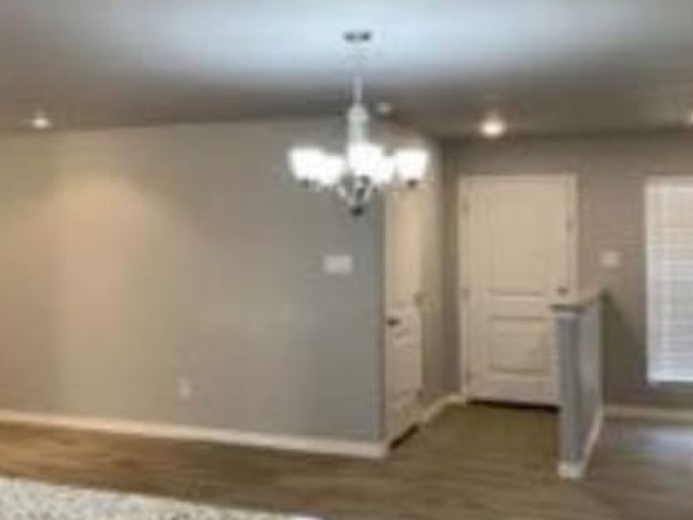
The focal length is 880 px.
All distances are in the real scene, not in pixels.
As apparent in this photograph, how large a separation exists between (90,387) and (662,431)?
4.68 metres

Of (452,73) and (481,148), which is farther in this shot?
(481,148)

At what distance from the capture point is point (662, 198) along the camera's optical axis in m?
7.77

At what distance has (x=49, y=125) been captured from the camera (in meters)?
6.90

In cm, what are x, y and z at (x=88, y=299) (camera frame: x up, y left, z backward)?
(-33, 213, -716)

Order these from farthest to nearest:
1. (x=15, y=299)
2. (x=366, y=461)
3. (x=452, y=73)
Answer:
(x=15, y=299), (x=366, y=461), (x=452, y=73)

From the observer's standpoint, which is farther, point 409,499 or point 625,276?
point 625,276

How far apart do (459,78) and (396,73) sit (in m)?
0.40

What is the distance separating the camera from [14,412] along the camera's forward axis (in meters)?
7.45

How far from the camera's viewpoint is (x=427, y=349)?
25.6 feet

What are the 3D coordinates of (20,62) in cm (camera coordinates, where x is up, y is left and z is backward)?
(102, 168, -442)

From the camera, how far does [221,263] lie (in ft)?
22.2

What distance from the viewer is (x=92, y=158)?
714 centimetres

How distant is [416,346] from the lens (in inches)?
289

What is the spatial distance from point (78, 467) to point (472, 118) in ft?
12.7

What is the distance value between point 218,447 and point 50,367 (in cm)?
177

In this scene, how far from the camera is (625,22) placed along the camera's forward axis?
11.9 ft

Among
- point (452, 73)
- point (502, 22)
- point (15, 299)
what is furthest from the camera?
point (15, 299)

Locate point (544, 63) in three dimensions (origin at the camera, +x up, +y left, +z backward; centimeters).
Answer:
(101, -101, -453)

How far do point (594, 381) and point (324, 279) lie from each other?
7.63ft

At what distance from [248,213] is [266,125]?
0.69 m

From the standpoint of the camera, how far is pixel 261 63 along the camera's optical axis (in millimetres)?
4440
